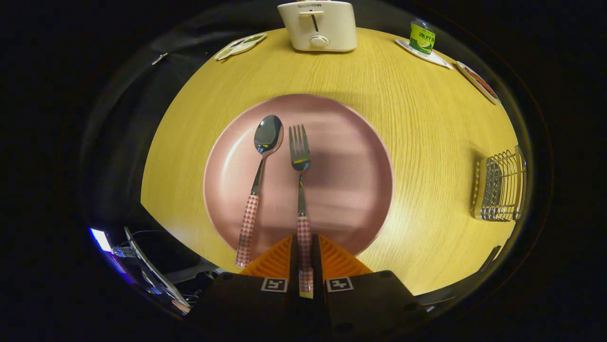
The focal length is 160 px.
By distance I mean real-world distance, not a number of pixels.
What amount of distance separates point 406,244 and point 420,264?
50 millimetres

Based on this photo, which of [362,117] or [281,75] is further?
[281,75]

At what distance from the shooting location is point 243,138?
0.622ft

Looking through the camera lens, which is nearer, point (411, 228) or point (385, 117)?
point (411, 228)

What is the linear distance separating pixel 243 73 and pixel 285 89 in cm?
14.1

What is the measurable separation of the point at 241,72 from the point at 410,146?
35.0cm

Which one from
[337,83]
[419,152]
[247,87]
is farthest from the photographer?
[247,87]

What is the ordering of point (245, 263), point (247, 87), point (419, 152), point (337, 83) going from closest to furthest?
point (245, 263) < point (419, 152) < point (337, 83) < point (247, 87)

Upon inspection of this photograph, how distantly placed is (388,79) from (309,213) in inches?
10.01

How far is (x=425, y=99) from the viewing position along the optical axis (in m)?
0.15

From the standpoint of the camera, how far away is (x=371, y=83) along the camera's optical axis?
176 mm

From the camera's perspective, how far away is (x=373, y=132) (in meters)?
0.14

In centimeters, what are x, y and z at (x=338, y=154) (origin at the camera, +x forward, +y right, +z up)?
(16.4, 3.5, 2.8)

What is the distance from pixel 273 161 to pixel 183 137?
233mm

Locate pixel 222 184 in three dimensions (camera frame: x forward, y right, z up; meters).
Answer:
(0.185, -0.111, -0.010)

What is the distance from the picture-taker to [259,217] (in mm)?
171

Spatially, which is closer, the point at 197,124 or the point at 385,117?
the point at 385,117

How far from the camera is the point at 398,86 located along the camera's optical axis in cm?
16.6

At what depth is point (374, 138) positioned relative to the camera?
0.462 ft

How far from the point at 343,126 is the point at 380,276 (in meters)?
0.16

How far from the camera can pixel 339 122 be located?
162mm

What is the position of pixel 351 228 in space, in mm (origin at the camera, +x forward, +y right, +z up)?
(147, 46, -60)

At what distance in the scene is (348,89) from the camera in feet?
0.59
